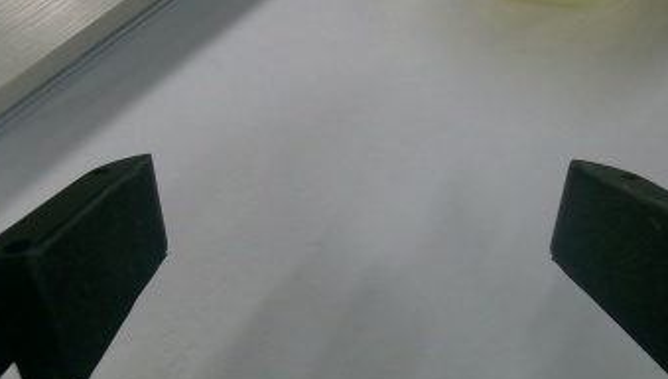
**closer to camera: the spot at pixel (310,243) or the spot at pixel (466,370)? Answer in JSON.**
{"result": "spot at pixel (466,370)"}

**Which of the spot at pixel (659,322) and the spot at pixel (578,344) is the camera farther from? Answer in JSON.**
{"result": "spot at pixel (578,344)"}

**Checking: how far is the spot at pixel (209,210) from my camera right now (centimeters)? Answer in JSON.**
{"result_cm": 15.4}

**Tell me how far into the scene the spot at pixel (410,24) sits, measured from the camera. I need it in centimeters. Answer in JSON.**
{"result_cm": 19.4}

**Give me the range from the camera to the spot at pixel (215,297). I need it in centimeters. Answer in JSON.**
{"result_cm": 13.9}

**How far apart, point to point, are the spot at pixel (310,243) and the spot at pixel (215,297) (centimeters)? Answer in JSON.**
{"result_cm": 3.5}

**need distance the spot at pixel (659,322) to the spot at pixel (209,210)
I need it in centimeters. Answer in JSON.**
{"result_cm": 13.0}

